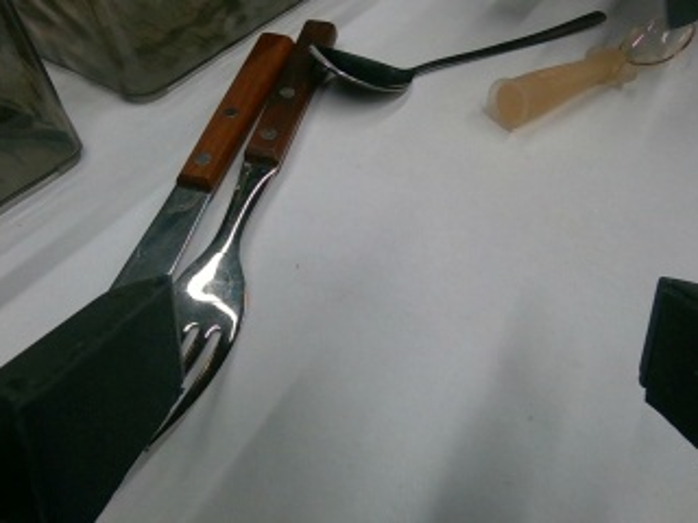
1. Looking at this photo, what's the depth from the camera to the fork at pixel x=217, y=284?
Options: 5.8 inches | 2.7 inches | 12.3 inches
5.8 inches
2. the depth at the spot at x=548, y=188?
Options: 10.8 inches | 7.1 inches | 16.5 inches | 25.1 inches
7.1 inches
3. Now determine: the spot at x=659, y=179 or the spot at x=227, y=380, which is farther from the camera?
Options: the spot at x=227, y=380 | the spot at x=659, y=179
the spot at x=659, y=179
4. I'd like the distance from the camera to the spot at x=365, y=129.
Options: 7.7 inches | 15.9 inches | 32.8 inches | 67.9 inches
7.7 inches
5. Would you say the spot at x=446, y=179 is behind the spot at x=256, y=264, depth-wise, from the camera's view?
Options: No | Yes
Yes
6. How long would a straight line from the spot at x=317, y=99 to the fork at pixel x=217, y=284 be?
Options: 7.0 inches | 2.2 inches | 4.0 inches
4.0 inches
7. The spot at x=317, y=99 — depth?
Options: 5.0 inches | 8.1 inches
8.1 inches
